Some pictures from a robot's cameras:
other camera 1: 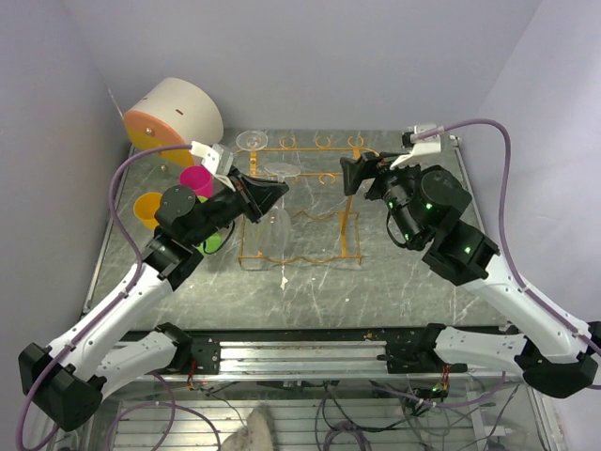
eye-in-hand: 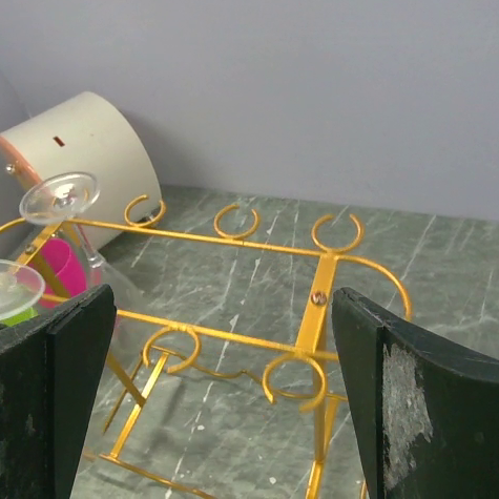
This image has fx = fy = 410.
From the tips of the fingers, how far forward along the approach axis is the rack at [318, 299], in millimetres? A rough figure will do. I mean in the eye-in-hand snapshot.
54

